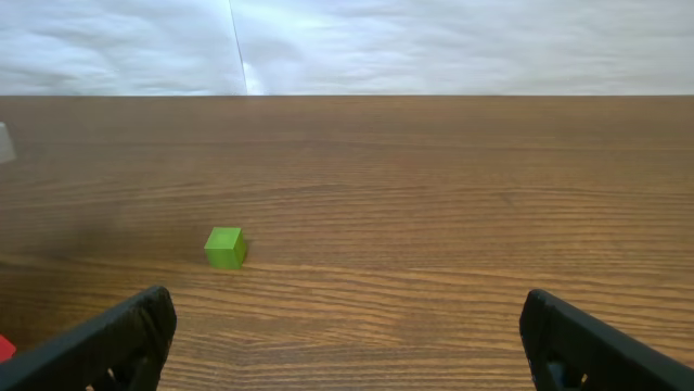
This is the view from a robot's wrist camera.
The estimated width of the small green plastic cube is 3.5 cm.
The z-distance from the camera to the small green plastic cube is 31.4 cm.
